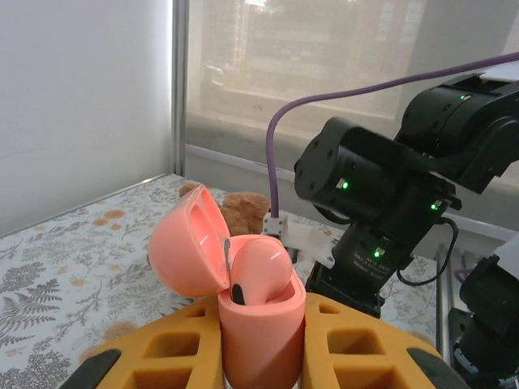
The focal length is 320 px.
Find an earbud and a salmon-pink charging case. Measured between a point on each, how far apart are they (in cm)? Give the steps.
Earbud: pixel (262, 263), depth ≈ 7.6 cm
Salmon-pink charging case: pixel (262, 335), depth ≈ 6.9 cm
Difference in the image plane ≈ 1.4 cm
Depth difference = 7.6 − 6.9 = 0.7 cm
Distance = √(difference in the image plane² + depth difference²) = √(1.4² + 0.7²) = 1.6 cm
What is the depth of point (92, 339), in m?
0.395
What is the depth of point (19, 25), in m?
0.546
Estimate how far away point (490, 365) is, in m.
0.384
